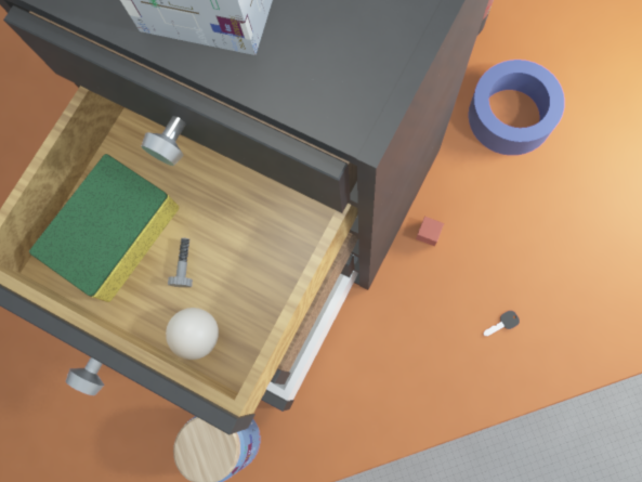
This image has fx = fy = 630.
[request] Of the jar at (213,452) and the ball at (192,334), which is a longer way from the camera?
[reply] The jar.
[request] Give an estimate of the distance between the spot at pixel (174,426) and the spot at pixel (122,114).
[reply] Roughly 39.7 centimeters in a straight line.
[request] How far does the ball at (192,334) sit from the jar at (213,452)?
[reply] 21.7 centimeters or so.
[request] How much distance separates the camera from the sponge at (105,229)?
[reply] Around 49.1 centimeters.
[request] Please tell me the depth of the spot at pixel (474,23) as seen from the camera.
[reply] Estimated at 48.2 centimeters.
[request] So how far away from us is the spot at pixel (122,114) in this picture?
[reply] Approximately 55.6 centimeters.
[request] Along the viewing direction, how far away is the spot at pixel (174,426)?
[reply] Roughly 76.6 centimeters from the viewpoint.
